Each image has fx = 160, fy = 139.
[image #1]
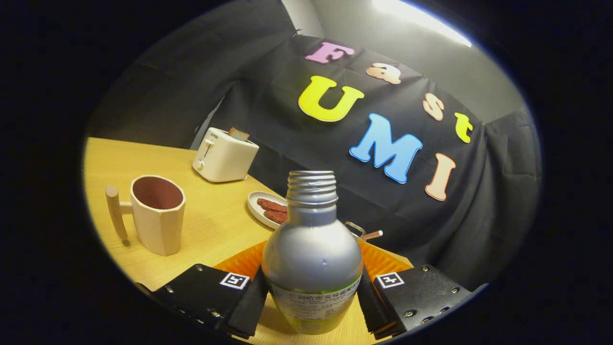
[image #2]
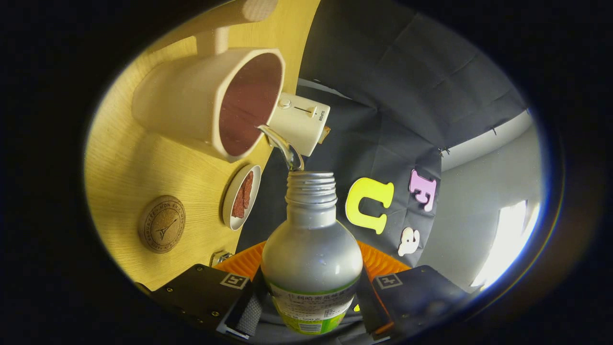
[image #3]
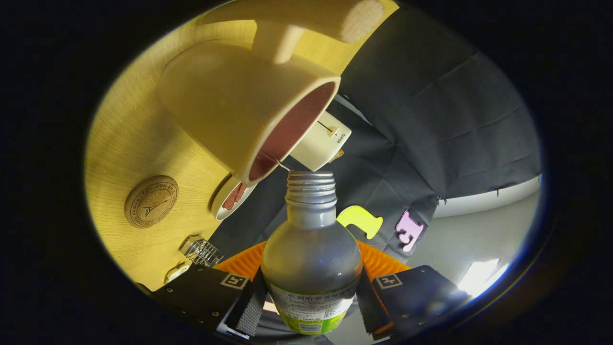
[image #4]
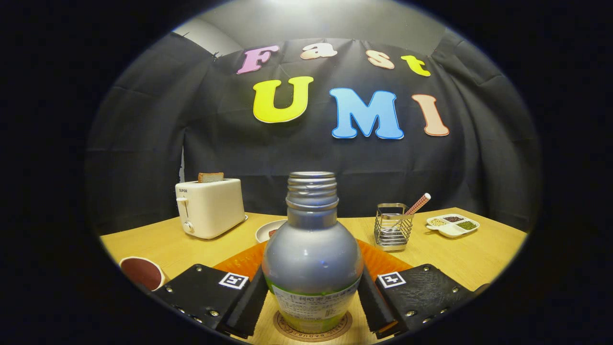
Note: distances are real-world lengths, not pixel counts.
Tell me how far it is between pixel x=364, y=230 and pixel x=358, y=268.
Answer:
34.1 centimeters
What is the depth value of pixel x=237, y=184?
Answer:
47.3 centimeters
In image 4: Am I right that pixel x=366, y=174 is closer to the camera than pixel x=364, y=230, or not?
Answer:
nope
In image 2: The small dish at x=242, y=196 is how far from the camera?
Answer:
37.6 centimeters
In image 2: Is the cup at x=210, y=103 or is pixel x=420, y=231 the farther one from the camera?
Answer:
pixel x=420, y=231
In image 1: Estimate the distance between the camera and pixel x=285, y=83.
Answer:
74.4 centimeters
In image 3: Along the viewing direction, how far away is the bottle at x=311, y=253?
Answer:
7.5 centimeters
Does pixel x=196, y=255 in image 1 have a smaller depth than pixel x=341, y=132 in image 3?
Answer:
yep
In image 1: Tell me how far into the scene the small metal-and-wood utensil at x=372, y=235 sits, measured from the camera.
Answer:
32.5 centimeters
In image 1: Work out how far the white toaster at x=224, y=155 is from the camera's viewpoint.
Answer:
41.6 centimeters
